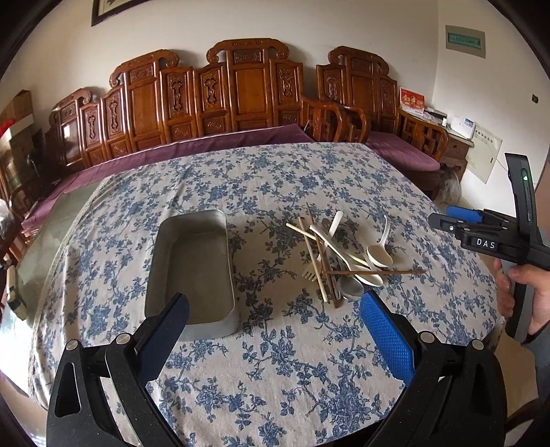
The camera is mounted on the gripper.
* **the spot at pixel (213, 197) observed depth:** 48.2 cm
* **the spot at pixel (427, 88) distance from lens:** 117.6 cm
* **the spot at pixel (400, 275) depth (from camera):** 32.0 cm
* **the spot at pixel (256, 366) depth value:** 22.5 cm
